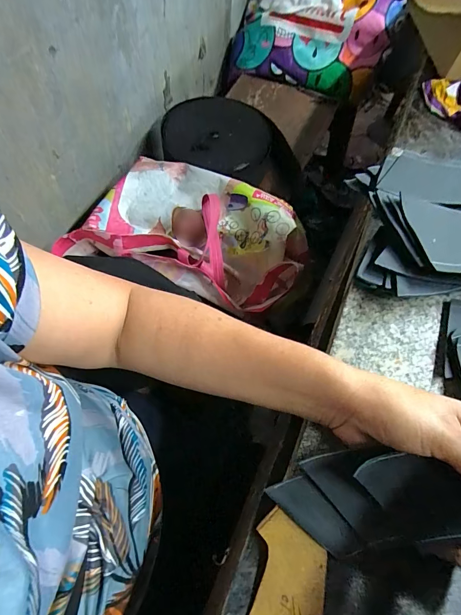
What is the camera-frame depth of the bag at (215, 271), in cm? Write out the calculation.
Edge pixels: (98, 202), (301, 271)
True span across the view ≈ 37.3 cm
Apparent span = √((301 - 98)² + (271 - 202)²) = 214 px
Focal length ≈ 330 px
Depth = focal length × true span / apparent span = 330 × 37.3 / 214 = 57.5 cm
